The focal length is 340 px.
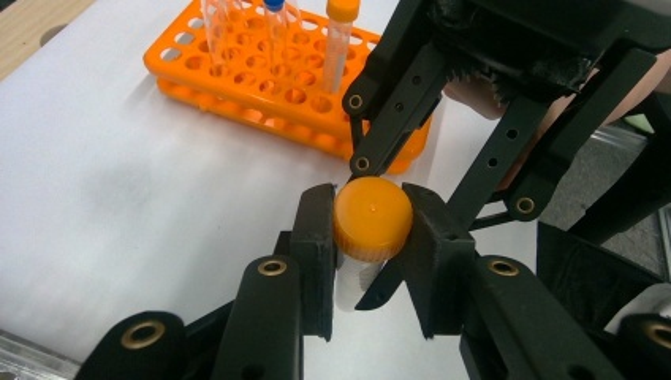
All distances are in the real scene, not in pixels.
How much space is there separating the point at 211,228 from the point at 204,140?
86 mm

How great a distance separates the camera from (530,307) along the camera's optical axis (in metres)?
0.060

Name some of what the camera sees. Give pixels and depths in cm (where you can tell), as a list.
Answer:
- blue cap [272,5]
- orange cap [342,8]
- orange plastic tube rack [261,87]: 28.4 cm

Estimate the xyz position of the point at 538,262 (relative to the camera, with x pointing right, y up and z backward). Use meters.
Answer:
(0.243, -0.086, -0.403)

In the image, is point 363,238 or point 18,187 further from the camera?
point 18,187

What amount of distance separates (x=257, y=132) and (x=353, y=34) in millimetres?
131

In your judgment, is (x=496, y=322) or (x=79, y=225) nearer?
(x=496, y=322)

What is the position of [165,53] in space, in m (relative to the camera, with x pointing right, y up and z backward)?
(-0.143, 0.116, -0.289)

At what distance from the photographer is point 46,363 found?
7.98 inches

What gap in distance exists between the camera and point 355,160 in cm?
12.9

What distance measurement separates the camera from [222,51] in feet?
0.894

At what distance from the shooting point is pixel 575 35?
0.090m

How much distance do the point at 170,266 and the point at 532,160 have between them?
24.2cm

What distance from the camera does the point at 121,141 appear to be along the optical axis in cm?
29.5

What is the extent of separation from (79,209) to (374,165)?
253 mm

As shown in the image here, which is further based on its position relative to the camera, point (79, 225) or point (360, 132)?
point (79, 225)

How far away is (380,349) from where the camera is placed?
9.55 inches

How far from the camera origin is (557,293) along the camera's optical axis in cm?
38.4
